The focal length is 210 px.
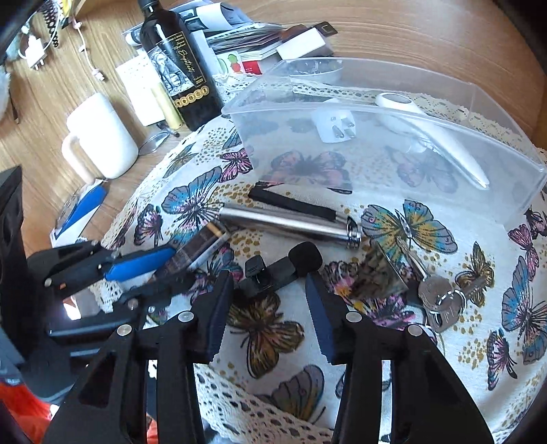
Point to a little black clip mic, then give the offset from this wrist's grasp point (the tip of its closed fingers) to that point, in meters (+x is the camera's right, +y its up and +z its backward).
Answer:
[280,265], offset (0.006, 0.015, 0.010)

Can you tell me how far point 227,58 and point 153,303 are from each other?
0.324 metres

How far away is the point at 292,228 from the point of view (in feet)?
0.454

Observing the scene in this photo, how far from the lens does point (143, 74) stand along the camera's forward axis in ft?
0.848

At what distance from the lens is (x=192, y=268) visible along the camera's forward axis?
0.139m

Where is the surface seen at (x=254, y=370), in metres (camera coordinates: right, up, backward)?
(-0.008, -0.080, -0.098)

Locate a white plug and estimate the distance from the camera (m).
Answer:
[333,128], 0.110 m

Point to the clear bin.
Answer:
[410, 113]

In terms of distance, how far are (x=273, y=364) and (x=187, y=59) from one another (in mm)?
339

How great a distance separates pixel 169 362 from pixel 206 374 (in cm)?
6.6

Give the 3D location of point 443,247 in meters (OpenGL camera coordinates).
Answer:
(0.121, -0.014, -0.108)

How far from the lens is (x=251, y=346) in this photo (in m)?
0.107

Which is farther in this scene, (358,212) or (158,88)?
(158,88)

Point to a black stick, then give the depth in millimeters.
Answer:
[292, 205], 152 millimeters

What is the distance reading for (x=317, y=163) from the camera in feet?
0.464

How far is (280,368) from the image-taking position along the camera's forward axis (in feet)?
0.315

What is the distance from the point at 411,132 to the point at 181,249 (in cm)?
17.0

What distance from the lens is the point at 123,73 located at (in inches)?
9.42

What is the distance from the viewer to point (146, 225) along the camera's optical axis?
0.178m

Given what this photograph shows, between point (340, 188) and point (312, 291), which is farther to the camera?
point (340, 188)

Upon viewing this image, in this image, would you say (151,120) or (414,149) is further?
(151,120)
